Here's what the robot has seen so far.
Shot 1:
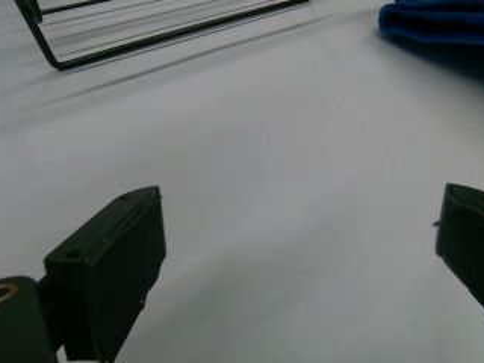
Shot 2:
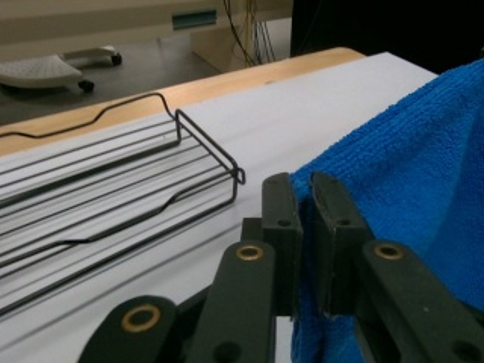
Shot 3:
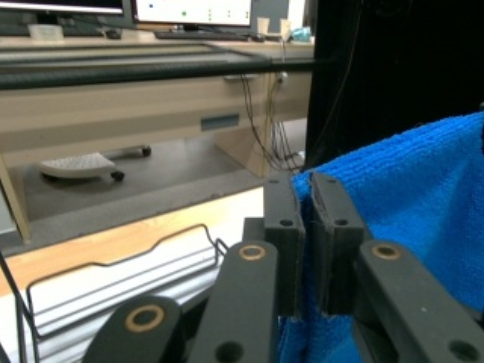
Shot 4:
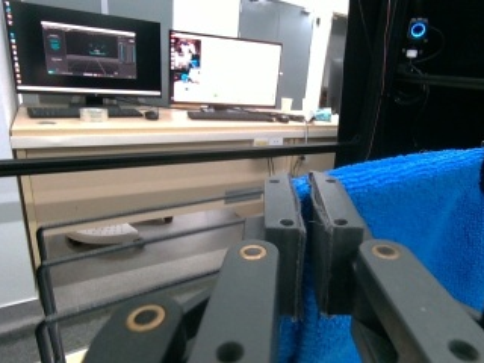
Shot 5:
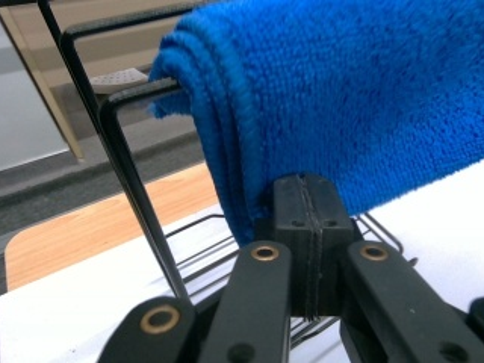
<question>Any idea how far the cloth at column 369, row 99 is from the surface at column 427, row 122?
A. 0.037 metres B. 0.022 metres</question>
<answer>A</answer>
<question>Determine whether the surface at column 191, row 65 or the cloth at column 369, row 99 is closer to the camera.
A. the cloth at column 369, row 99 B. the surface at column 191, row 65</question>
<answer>B</answer>
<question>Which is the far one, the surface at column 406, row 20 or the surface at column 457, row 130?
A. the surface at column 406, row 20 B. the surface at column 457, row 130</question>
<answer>B</answer>
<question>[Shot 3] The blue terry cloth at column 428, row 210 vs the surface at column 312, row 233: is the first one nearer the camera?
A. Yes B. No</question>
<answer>B</answer>
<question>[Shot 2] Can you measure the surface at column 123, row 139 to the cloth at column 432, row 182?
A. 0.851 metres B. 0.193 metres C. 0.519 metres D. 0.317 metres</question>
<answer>D</answer>
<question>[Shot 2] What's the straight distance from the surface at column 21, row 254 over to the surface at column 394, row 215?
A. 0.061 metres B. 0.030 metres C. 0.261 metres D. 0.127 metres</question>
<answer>C</answer>
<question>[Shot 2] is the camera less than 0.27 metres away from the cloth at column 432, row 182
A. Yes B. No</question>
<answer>A</answer>
